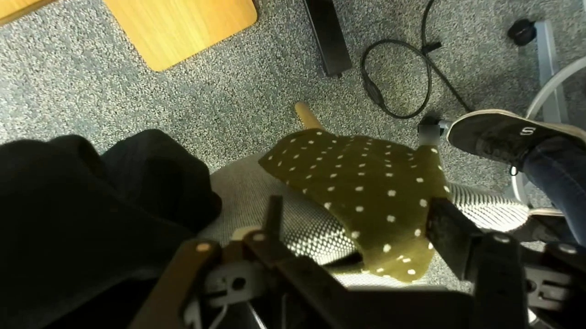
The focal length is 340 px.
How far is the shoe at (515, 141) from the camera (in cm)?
82.6
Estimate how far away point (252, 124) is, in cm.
95.1
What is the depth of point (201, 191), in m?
0.224
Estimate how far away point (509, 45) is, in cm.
105.3
